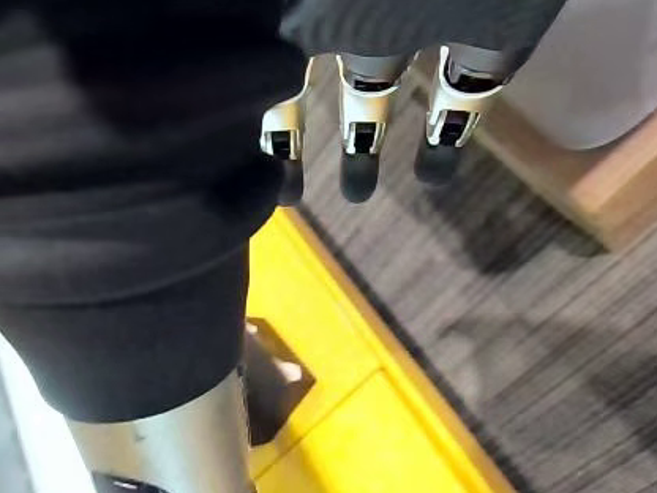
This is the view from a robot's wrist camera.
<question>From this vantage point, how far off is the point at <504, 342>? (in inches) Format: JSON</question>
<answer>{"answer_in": 24.3}</answer>
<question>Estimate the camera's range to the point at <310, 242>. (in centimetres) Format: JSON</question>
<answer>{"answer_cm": 57.8}</answer>
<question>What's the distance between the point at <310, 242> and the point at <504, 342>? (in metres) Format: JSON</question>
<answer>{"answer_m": 0.276}</answer>
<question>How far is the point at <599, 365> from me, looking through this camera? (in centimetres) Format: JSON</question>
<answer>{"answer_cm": 55.6}</answer>
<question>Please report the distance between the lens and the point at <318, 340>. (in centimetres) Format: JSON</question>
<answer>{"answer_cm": 50.7}</answer>
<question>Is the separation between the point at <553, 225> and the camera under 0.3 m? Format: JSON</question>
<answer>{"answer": false}</answer>
